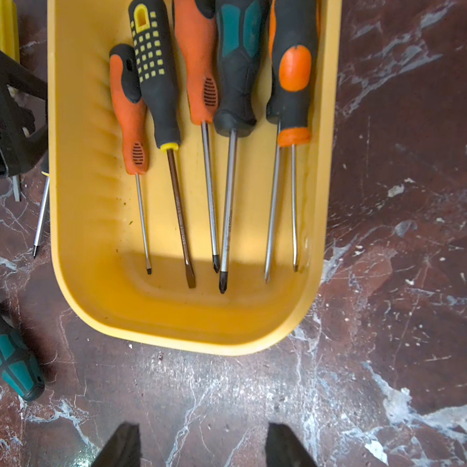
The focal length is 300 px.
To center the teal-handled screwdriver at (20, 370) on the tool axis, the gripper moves 0.165 m to the left and 0.114 m down.
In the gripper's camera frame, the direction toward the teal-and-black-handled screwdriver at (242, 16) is up.
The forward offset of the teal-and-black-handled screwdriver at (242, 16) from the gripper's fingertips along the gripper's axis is 0.156 m.
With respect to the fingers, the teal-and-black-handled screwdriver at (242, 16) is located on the right.
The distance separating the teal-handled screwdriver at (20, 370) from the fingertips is 0.244 m.
